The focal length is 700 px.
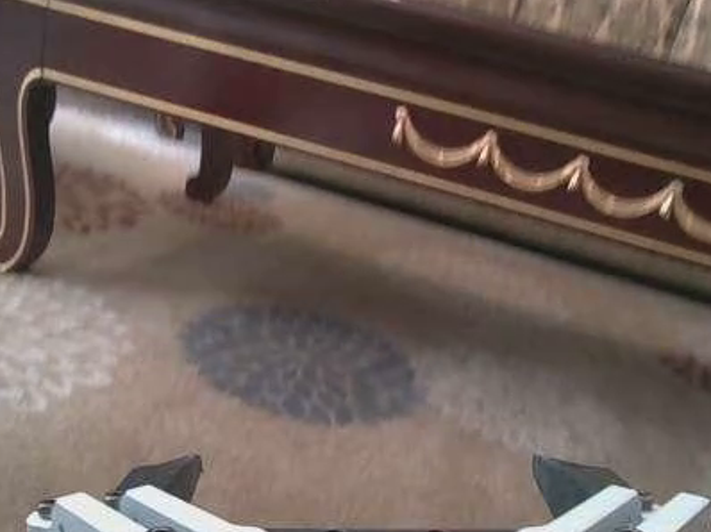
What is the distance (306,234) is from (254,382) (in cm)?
78.4

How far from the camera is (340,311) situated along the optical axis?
125.9 centimetres

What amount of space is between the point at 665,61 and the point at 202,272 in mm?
826

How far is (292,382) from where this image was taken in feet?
3.15

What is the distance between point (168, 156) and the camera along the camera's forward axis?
212.3cm

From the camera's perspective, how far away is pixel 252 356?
1.01 metres

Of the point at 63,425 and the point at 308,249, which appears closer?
the point at 63,425

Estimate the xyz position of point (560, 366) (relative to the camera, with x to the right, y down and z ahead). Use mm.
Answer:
(369, 184, 1270)

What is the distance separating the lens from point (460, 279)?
1651 millimetres

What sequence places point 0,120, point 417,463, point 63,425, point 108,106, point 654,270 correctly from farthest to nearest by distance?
point 108,106
point 654,270
point 0,120
point 417,463
point 63,425

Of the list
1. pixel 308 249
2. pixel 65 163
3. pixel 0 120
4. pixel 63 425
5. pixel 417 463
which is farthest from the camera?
pixel 65 163

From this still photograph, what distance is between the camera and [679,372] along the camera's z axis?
4.590 ft

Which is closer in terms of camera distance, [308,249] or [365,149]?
[365,149]

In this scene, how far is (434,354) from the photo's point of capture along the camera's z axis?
118.2cm

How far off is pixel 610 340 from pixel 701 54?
1297 millimetres

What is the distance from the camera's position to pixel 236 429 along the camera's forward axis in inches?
32.10

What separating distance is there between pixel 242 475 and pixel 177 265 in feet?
2.04

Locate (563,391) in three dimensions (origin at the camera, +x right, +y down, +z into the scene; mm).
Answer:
(345, 210, 1163)

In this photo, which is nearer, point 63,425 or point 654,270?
point 63,425

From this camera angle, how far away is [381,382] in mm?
1026

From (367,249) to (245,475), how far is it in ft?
3.29

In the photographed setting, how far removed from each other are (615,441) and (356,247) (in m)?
0.82

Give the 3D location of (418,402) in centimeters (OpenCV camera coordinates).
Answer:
(9.0, 19.7, 99.8)
